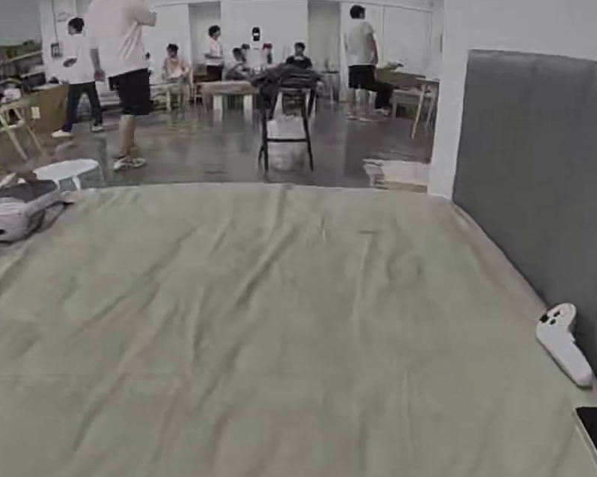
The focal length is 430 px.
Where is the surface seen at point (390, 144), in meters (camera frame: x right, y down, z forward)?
(0.985, -1.043, 4.601)

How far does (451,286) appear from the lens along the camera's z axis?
2.071 ft

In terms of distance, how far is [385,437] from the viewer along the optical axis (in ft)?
1.152

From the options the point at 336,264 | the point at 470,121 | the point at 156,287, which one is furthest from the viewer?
the point at 470,121

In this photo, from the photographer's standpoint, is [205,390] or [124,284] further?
[124,284]

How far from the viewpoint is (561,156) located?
586mm

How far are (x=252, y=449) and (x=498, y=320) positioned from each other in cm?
39.6

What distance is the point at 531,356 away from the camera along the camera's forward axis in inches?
19.07

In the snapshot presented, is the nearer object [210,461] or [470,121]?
[210,461]

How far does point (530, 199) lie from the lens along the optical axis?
2.245 feet

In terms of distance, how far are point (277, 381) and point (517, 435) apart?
251 millimetres

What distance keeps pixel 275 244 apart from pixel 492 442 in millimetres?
465

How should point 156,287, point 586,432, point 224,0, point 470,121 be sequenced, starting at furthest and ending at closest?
point 224,0 → point 470,121 → point 156,287 → point 586,432

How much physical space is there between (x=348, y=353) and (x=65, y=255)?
1.682 feet

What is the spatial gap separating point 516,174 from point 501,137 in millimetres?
102

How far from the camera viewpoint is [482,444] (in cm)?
34.9

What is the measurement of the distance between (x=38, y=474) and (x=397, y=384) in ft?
1.177

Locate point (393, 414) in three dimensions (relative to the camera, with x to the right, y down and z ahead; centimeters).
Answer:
(9.4, 16.1, 37.8)

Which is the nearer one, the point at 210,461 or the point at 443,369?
the point at 210,461

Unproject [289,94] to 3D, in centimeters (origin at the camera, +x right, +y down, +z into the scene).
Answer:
(-3.8, -107.4, 313.4)

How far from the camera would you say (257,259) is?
0.660 metres

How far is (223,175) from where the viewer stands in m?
3.143

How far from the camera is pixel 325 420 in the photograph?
36.5cm
